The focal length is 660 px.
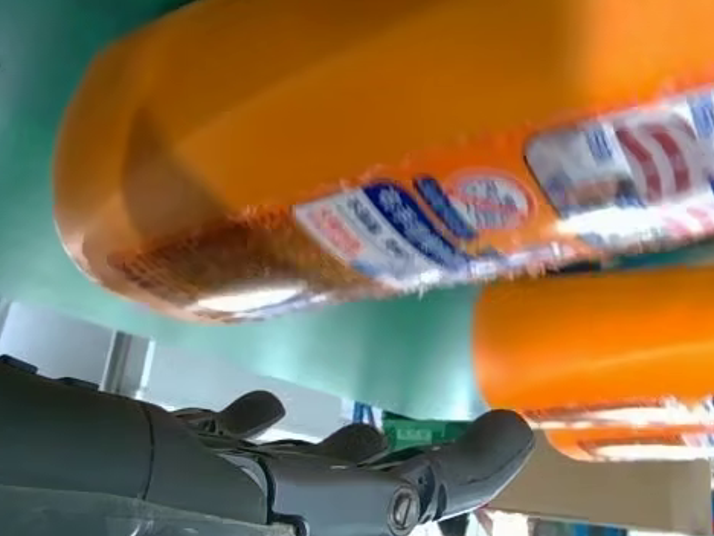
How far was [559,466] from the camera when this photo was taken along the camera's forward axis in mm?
774

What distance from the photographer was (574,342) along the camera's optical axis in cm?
26.3

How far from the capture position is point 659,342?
9.56 inches

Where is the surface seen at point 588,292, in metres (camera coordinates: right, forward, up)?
(0.093, 0.264, -0.010)

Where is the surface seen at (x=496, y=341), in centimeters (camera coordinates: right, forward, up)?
(6.1, 28.7, -3.2)

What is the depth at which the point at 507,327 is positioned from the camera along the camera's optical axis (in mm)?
284

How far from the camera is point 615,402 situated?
0.263 m

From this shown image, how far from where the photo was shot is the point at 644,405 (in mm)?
259

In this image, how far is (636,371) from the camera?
25.0 centimetres

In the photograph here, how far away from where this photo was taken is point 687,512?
2.323 feet

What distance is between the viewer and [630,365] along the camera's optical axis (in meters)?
0.251

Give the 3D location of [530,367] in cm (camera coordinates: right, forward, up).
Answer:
(7.3, 27.6, -4.2)

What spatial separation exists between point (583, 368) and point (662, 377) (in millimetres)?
29
